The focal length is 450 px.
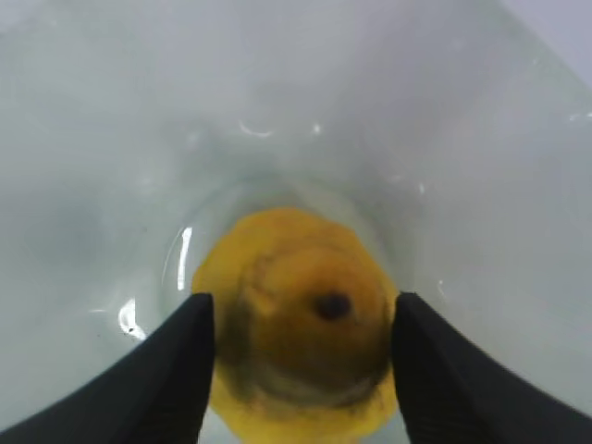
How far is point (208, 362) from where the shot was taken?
10.9 centimetres

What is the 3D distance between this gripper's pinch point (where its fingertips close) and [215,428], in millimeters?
77

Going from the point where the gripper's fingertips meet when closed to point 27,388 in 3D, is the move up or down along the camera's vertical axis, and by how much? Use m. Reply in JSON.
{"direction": "down", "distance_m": 0.021}

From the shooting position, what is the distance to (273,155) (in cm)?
17.7

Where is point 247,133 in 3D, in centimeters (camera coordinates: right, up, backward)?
(-1.9, 2.8, -17.3)

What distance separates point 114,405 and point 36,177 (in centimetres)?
9.3

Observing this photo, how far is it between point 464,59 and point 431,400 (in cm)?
14.2

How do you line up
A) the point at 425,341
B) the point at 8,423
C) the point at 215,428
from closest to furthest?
the point at 425,341 < the point at 8,423 < the point at 215,428

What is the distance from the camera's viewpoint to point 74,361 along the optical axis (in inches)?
6.22

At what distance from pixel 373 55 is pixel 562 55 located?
84 millimetres

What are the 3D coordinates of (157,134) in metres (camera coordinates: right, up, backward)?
(-0.048, 0.025, -0.157)

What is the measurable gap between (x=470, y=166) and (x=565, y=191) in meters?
0.045

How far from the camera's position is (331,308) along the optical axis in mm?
110

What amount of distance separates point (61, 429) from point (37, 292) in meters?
0.093

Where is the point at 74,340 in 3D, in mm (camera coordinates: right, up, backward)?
(-76, -46, -157)

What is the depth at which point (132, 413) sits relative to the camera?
0.068 metres

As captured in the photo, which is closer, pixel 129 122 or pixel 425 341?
pixel 425 341

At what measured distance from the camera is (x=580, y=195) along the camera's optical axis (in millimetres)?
193

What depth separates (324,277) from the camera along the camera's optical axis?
11.4 cm

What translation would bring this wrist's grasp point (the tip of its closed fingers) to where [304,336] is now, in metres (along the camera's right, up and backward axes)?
(-0.001, 0.005, 0.012)

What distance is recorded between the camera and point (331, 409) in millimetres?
115

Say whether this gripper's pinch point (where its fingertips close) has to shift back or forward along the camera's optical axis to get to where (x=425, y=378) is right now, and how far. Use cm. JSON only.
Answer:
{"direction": "back", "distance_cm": 2.6}

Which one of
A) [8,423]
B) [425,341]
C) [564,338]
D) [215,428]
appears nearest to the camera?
[425,341]

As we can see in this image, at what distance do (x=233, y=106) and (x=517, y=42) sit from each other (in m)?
0.122

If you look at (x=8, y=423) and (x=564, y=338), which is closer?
(x=8, y=423)

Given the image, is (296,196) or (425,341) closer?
(425,341)

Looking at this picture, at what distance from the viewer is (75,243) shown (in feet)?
0.503
